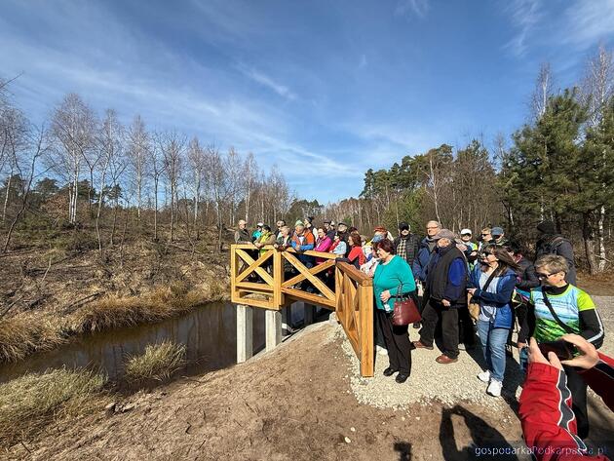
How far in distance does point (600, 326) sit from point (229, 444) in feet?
11.7

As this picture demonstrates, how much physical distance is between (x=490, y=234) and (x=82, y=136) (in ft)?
62.8

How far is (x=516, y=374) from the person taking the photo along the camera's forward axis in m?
3.88

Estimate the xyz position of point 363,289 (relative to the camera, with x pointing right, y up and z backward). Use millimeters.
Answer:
(656, -696, -3602)

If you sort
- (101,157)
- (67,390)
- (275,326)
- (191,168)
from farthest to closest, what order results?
(191,168), (101,157), (275,326), (67,390)

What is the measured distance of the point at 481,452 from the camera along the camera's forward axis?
2773mm

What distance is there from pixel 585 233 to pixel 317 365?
42.0ft

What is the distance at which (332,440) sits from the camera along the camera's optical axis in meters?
3.12

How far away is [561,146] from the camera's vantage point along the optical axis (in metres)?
11.1

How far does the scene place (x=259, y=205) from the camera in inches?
1390

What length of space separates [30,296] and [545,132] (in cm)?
1919

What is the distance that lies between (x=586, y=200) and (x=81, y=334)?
16897 millimetres

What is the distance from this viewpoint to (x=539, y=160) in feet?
40.0

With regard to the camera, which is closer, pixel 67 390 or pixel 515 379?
pixel 515 379

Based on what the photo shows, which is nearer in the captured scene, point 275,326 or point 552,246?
point 552,246

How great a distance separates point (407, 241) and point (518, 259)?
1.73m

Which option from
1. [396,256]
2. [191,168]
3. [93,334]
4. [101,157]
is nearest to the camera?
[396,256]

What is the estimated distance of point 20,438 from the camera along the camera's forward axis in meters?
4.11

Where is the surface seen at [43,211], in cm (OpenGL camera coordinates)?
(-1711, 126, -1995)

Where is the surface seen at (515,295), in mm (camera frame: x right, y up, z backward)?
(2586, -812, -3822)

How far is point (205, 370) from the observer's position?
25.0 feet

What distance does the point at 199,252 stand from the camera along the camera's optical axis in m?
17.7

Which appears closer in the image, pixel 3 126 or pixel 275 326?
pixel 275 326
